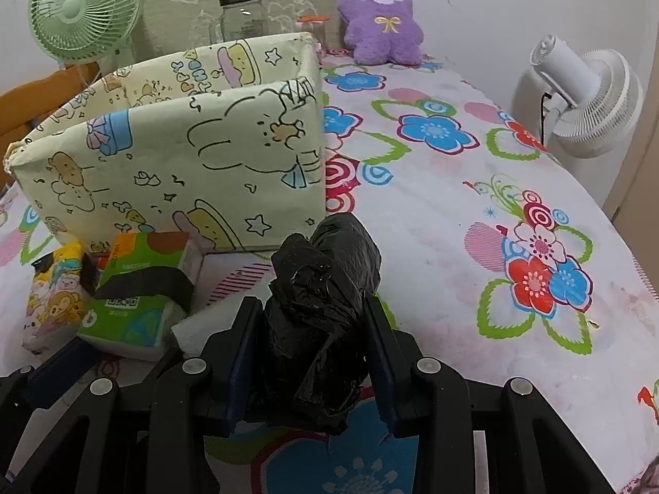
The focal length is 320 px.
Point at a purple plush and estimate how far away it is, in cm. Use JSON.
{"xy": [374, 3], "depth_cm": 42.5}
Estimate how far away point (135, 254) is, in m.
0.155
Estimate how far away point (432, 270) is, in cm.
16.5
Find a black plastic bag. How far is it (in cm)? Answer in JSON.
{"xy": [311, 343], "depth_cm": 9.2}
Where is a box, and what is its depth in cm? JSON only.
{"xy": [143, 292], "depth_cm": 13.8}
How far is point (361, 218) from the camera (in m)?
0.200
